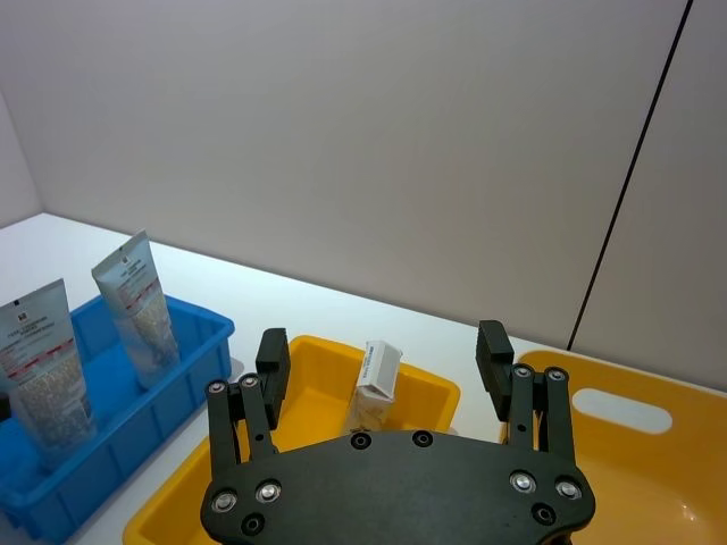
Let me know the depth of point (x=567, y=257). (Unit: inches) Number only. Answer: 20.8
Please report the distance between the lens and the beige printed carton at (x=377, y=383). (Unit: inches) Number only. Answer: 14.5
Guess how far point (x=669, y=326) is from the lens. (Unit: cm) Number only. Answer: 52.3
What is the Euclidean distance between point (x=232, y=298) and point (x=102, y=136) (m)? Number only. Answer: 0.336
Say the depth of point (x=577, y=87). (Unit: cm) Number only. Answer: 43.8
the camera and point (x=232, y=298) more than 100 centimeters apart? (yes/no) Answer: No.
